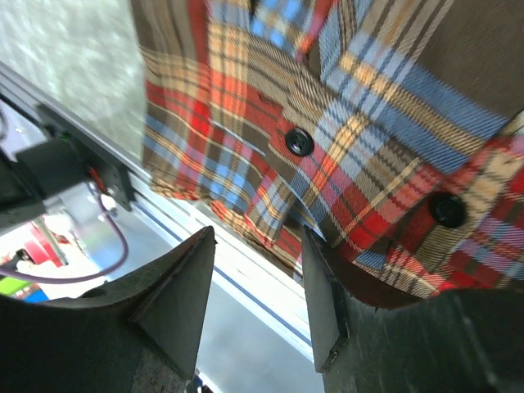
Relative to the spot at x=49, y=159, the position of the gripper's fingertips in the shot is lower.
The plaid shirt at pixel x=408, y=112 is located 8.2 cm from the end effector's fingertips.
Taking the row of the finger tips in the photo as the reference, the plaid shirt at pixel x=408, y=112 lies above it.
